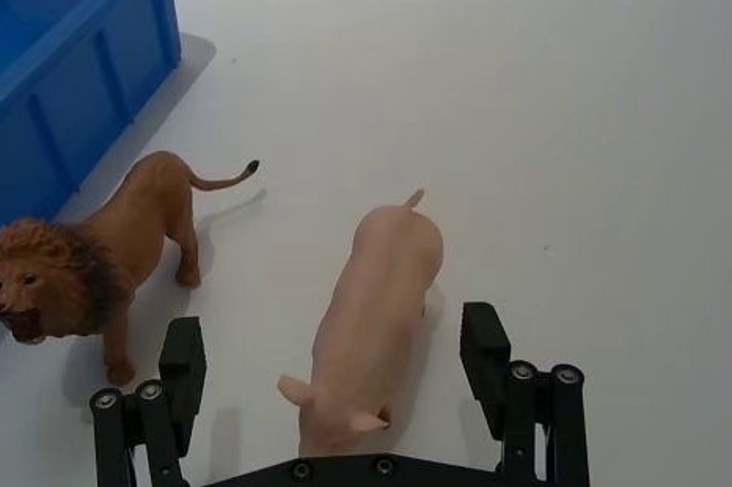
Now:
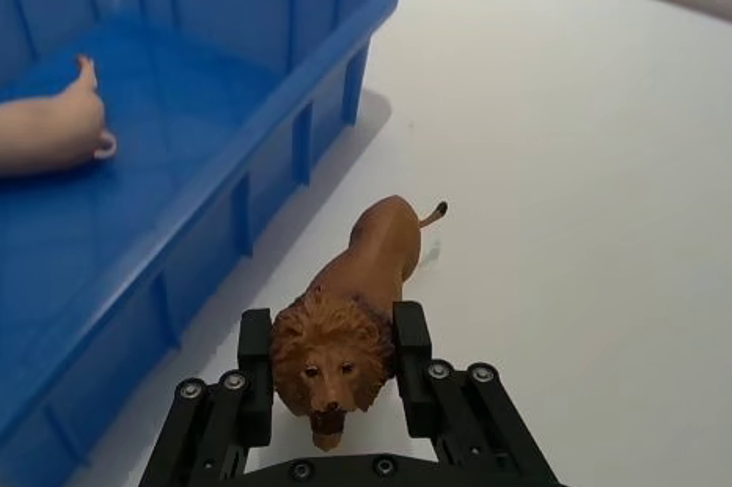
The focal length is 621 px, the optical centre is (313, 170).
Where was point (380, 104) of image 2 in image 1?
[206, 47]
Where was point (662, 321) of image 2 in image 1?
[460, 180]
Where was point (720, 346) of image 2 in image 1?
[511, 191]
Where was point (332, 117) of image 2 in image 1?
[150, 56]
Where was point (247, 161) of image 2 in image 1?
[28, 86]
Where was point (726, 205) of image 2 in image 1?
[520, 78]
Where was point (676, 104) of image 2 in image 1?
[479, 4]
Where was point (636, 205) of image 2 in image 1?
[441, 91]
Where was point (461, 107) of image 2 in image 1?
[281, 37]
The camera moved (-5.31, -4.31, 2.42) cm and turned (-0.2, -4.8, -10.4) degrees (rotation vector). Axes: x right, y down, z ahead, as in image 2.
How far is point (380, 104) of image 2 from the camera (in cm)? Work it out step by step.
In image 1: (206, 47)
Lens distortion: small
With the camera's turn undone = (206, 47) rotated by (0.2, 4.8, 10.4) degrees = (282, 33)
Parallax in x = 282 - 380 = -98 px
Pixels from centre = 282 - 313 = -31 px
Depth = (focal length × move right - pixels from centre × move ahead) / parallax = (621 × (-5.31) - (-31) × 2.42) / (-98) = (-3297.51 - (-75.02)) / (-98) = -3222.49 / (-98) = 32.9 cm
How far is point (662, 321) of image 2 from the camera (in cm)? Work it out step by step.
In image 1: (460, 180)
Lens distortion: small
With the camera's turn undone = (460, 180) rotated by (0.2, 4.8, 10.4) degrees = (512, 210)
Parallax in x = 512 - 662 = -150 px
Pixels from centre = 512 - 313 = 199 px
Depth = (focal length × move right - pixels from centre × move ahead) / parallax = (621 × (-5.31) - 199 × 2.42) / (-150) = (-3297.51 - 481.58) / (-150) = -3779.09 / (-150) = 25.2 cm
